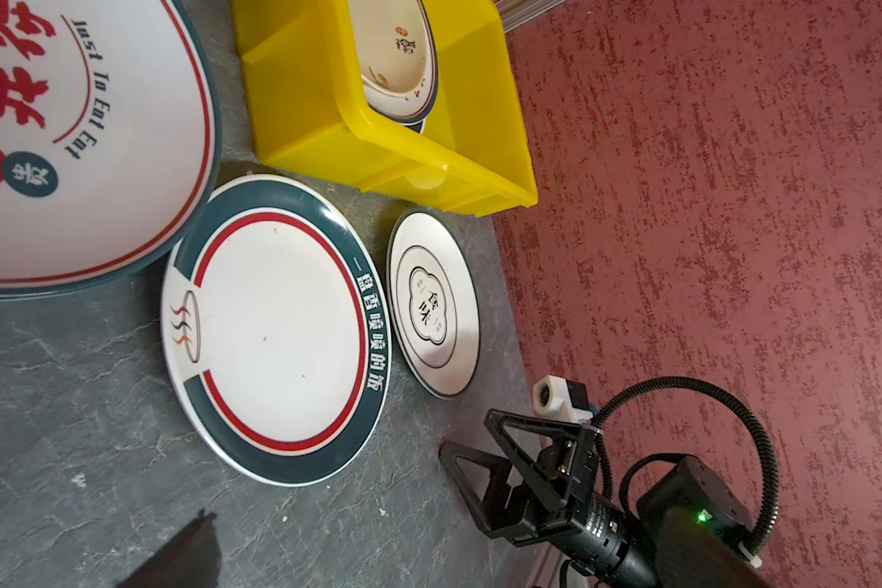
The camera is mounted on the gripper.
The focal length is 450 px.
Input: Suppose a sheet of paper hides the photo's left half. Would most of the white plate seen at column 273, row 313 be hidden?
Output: yes
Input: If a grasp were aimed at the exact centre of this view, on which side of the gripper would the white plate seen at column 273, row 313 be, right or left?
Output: left
